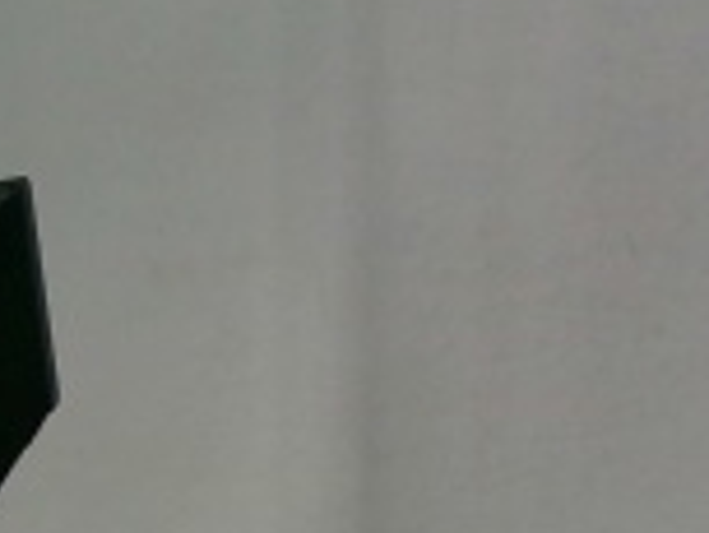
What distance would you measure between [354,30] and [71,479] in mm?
122

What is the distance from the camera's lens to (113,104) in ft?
0.745

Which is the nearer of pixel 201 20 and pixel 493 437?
pixel 201 20

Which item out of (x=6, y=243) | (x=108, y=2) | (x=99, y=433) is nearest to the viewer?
(x=6, y=243)

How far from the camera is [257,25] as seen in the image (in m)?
0.224

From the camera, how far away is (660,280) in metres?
0.239

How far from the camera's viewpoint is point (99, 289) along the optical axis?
23.6cm

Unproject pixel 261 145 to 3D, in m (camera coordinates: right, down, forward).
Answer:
(-0.021, -0.028, 0.230)

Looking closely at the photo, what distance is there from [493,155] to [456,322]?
40 millimetres

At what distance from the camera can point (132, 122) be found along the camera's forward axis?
22.8 centimetres

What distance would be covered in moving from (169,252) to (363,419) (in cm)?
6.0

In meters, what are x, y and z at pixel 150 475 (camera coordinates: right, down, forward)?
(-0.047, 0.048, 0.245)

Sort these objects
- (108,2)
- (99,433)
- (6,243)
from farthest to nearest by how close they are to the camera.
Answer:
1. (99,433)
2. (108,2)
3. (6,243)

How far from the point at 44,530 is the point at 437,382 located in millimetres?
97

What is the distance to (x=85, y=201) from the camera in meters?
0.231

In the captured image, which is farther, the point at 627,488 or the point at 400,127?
the point at 627,488

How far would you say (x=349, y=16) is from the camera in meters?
0.224

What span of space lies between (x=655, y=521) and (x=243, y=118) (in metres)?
0.141

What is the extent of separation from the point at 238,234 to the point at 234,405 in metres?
0.040

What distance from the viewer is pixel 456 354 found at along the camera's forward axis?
24.1 cm

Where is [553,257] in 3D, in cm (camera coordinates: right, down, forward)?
(4.7, -0.2, 23.7)

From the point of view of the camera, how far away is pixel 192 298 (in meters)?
0.237
